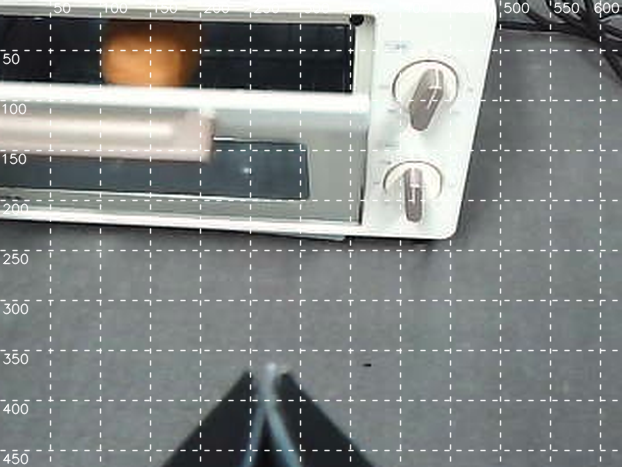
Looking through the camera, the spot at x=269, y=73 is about 24.0 inches away.
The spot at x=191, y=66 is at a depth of 19.8 inches.
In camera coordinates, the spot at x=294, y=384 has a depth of 5.1 inches.
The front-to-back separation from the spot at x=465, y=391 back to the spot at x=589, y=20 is 9.4 inches.
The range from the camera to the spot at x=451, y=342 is 20.5 inches.
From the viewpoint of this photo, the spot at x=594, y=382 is 19.8 inches away.
